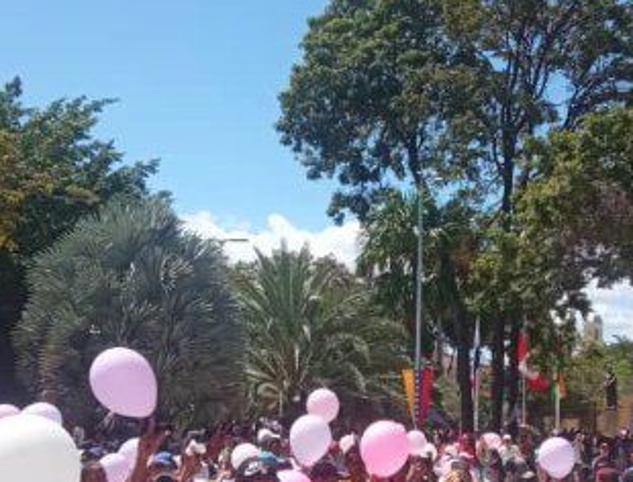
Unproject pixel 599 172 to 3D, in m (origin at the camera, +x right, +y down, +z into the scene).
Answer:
(5.98, -1.44, 26.24)

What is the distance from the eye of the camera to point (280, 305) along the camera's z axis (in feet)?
108

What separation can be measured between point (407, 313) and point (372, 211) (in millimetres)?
3207

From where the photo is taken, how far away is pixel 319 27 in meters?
37.3

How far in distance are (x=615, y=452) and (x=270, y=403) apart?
12.8m

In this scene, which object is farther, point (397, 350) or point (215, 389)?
point (397, 350)

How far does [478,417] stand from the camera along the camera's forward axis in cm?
3949

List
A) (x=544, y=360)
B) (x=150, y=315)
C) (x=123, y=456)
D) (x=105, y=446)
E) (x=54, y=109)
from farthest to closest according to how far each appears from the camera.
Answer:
(x=54, y=109) > (x=544, y=360) > (x=150, y=315) > (x=105, y=446) > (x=123, y=456)

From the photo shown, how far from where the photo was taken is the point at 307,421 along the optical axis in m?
8.40

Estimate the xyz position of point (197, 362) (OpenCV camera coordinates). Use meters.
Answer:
(-2.50, 2.55, 26.05)

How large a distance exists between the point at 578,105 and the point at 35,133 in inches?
716

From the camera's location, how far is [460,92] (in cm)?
3308

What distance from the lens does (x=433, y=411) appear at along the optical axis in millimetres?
33481

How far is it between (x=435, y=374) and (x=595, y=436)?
41.8 ft

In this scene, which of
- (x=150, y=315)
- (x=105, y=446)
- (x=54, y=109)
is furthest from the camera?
(x=54, y=109)

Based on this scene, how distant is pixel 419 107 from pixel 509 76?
8.27 feet

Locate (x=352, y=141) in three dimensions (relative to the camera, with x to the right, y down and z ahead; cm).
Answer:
(105, -288, 3647)

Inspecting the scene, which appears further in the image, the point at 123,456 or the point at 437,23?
the point at 437,23

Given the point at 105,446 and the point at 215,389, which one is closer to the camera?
the point at 105,446

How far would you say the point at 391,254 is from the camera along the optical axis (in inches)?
1388

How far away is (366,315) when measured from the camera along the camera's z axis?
33.4 meters

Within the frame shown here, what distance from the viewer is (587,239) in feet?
86.4

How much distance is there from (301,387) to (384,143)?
8.13 m
